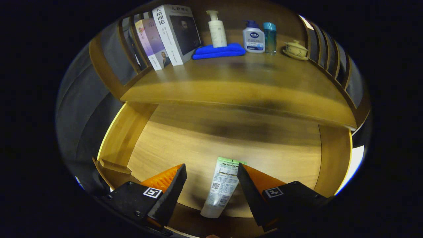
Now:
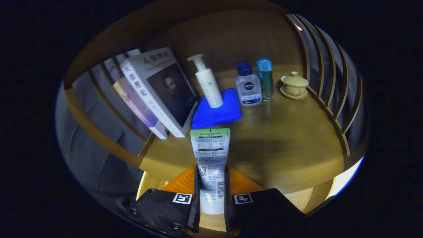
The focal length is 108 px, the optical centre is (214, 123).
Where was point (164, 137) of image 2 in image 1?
[160, 68]
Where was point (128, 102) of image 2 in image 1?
[141, 33]
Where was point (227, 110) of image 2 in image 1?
[231, 47]
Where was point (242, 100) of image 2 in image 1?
[246, 45]
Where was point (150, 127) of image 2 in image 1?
[150, 55]
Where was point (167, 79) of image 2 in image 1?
[182, 21]
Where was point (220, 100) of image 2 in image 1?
[225, 43]
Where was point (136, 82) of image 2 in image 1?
[159, 17]
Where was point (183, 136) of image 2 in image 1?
[181, 63]
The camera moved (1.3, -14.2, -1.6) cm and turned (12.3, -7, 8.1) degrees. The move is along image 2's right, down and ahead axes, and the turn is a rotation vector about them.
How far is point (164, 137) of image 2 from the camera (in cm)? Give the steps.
Match in image 1: (160, 68)
Lens distortion: too large to triangulate
Depth by eye ≈ 29.7 cm
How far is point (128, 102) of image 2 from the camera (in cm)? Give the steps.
Match in image 1: (141, 33)
Lens distortion: too large to triangulate
Depth by eye ≈ 20.2 cm
